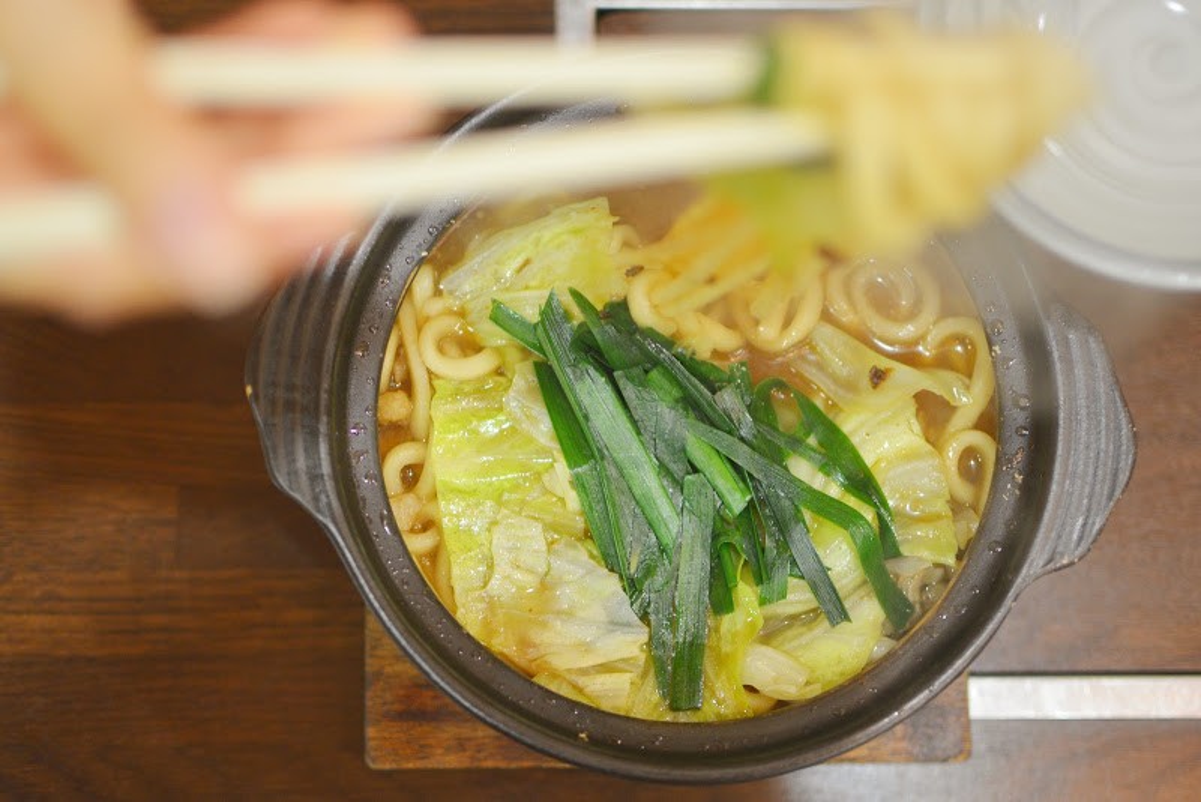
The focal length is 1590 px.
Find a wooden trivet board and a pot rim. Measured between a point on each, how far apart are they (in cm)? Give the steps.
Wooden trivet board: pixel (478, 747), depth ≈ 45.8 cm
Pot rim: pixel (554, 715), depth ≈ 42.5 cm
Gap across the image ≈ 2.8 cm
Depth gap = 45.8 − 42.5 = 3.3 cm
Total distance = √(gap across the image² + depth gap²) = √(2.8² + 3.3²) = 4.3 cm
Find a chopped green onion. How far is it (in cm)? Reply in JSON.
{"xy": [608, 422], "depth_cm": 43.9}
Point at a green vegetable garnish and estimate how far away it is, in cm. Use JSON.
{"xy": [695, 479], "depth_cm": 43.9}
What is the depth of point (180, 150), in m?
0.305
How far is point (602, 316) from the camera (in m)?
0.451
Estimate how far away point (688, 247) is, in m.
0.448
